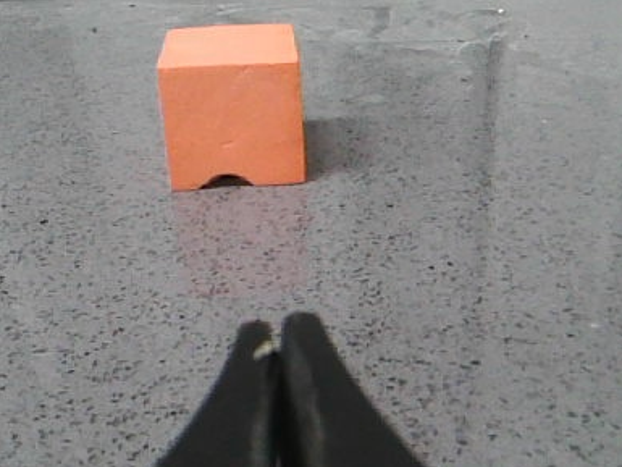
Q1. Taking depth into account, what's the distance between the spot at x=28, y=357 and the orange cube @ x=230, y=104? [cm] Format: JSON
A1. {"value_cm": 14}

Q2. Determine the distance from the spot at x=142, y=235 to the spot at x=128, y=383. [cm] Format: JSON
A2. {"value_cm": 9}

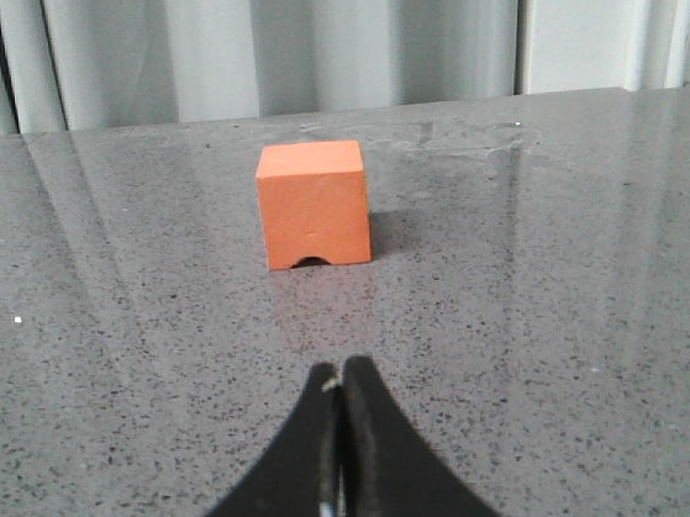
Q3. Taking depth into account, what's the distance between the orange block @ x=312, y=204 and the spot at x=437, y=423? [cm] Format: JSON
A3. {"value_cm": 15}

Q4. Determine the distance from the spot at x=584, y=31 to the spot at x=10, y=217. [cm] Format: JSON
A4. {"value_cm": 61}

